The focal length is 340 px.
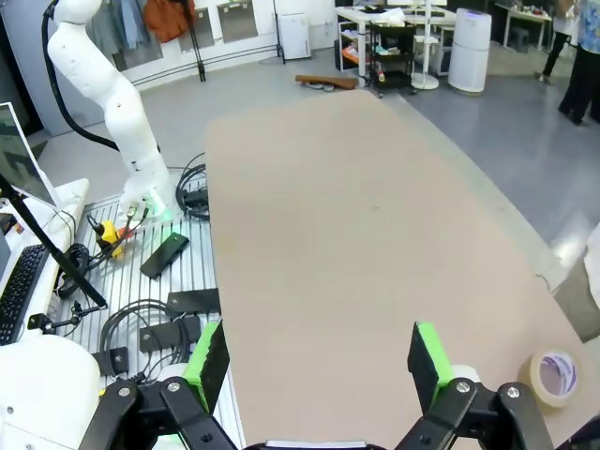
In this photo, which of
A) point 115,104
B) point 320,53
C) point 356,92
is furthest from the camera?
point 320,53

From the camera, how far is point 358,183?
783 mm

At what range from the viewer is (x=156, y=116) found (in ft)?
10.557

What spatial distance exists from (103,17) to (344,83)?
9.386 ft

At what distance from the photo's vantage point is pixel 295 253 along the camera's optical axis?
0.657m

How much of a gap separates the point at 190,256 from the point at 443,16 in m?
3.592

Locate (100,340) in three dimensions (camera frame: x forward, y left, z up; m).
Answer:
(0.670, 0.467, -0.250)

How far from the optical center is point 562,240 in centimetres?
167.8

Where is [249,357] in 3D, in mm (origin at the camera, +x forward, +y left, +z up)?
(516, 82, -198)

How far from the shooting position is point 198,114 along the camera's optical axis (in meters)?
3.103

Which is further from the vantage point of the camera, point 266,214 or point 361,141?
point 361,141

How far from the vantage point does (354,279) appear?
602mm

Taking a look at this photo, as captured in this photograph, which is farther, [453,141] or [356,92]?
[453,141]

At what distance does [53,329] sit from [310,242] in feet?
2.299

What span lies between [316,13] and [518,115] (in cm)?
279.1

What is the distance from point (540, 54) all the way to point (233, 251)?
5.759 meters

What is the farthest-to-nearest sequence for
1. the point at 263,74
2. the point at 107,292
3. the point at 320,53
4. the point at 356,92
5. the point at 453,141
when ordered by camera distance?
the point at 320,53 → the point at 263,74 → the point at 453,141 → the point at 356,92 → the point at 107,292

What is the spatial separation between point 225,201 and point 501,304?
627 millimetres

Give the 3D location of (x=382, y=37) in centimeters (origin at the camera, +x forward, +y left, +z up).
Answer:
(277.4, -77.0, 185.1)

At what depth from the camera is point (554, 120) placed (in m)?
2.667

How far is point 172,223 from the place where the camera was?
3.157 ft

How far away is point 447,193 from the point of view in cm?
73.2

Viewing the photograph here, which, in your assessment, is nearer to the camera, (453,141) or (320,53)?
(453,141)
